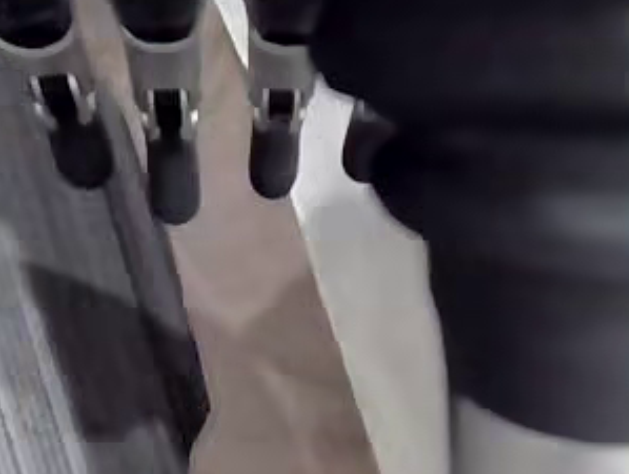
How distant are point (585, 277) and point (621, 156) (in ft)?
0.04

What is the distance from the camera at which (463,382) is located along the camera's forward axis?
86mm

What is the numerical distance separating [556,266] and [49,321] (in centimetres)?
60.0

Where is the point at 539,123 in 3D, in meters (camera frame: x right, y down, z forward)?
(0.020, -0.010, 0.061)

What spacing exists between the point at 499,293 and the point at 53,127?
0.12m

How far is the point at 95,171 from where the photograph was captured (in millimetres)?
162

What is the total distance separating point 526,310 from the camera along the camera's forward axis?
73 mm

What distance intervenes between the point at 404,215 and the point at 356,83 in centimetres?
1.7

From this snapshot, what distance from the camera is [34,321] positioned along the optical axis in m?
0.59

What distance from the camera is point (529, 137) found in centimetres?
6.3

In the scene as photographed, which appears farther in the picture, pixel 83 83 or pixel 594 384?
pixel 83 83

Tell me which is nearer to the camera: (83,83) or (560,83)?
(560,83)

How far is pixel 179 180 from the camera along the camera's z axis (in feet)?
0.55

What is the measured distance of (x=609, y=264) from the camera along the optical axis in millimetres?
67

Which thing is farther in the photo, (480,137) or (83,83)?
(83,83)

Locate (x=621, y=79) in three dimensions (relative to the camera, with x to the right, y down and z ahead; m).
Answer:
(0.025, -0.013, 0.057)

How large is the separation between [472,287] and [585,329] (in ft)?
0.04

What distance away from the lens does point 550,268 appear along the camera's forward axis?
7.1 cm

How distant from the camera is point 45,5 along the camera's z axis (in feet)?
0.31

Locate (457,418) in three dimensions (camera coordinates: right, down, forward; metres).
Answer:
(0.020, 0.026, 0.093)

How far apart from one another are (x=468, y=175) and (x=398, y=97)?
1.1 centimetres
